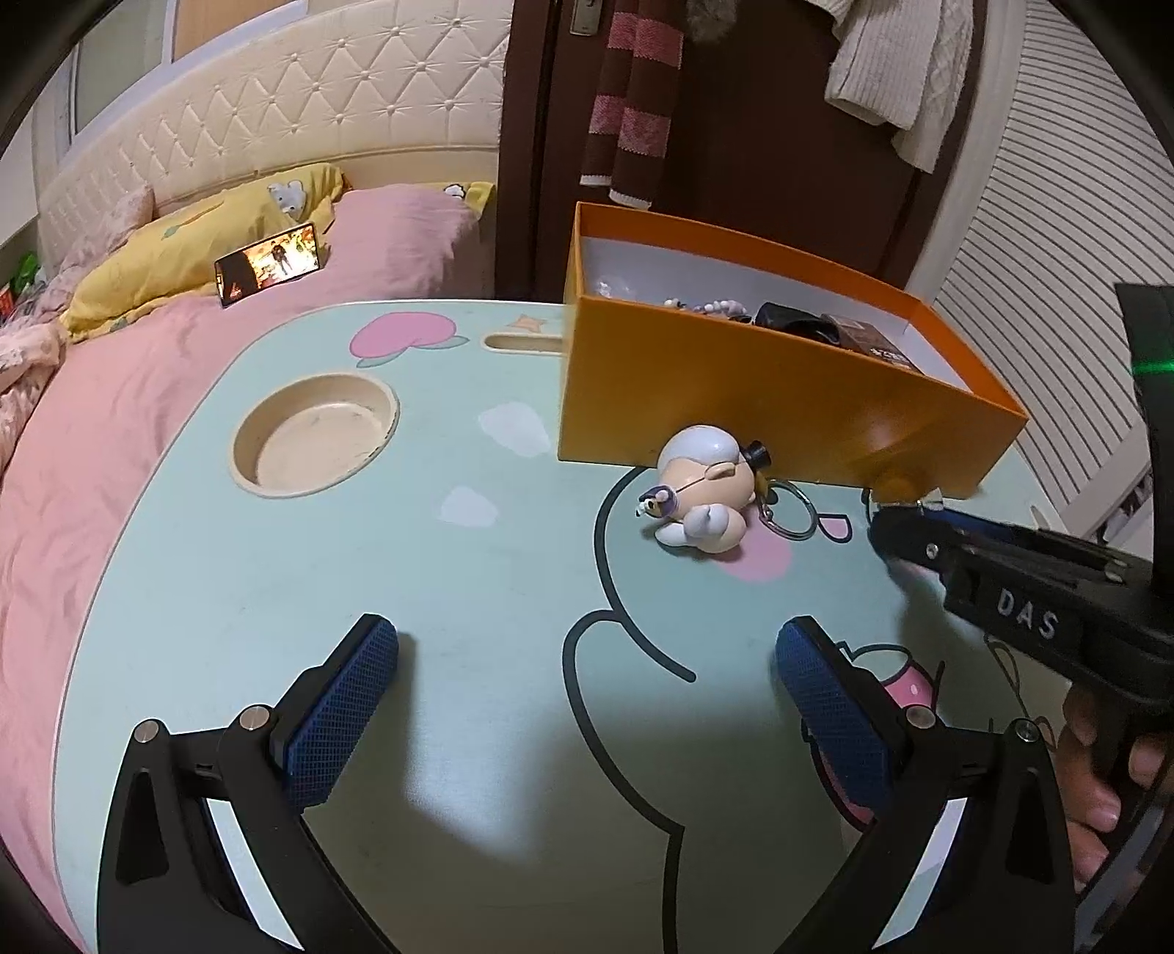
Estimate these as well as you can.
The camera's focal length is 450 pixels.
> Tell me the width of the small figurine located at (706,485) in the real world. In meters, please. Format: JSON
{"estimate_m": 0.030}
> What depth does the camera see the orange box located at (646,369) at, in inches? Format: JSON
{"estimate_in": 5.3}
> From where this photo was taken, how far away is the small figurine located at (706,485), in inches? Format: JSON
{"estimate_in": 5.3}
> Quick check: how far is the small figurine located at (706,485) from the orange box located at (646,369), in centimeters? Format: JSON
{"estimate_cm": 4.0}
